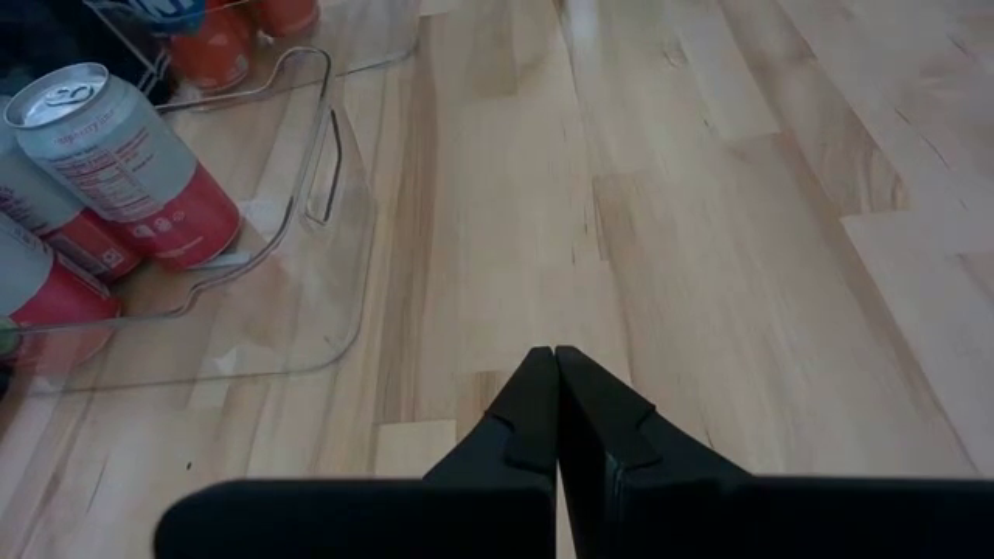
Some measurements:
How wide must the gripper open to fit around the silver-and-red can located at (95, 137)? approximately 0.06 m
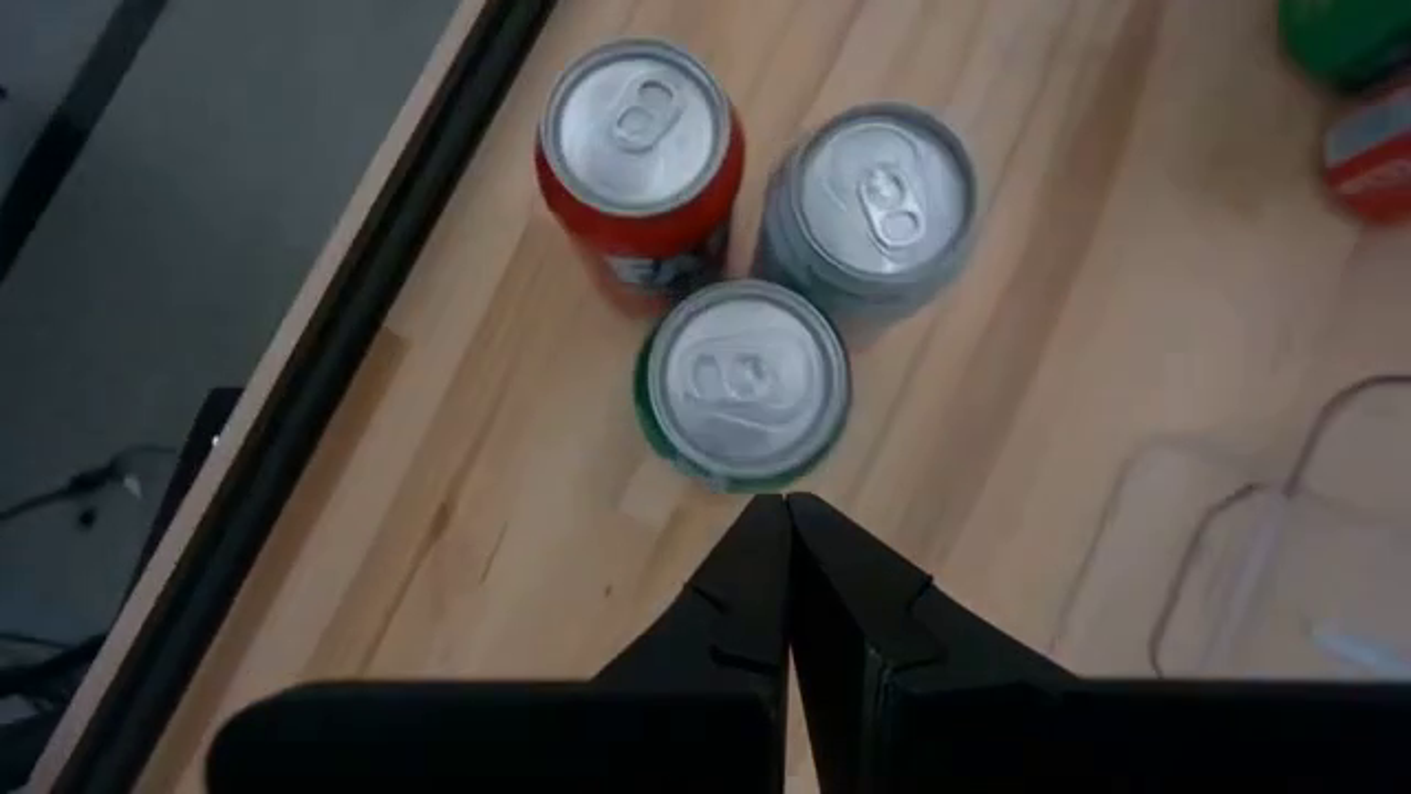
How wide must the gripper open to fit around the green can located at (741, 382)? approximately 0.06 m
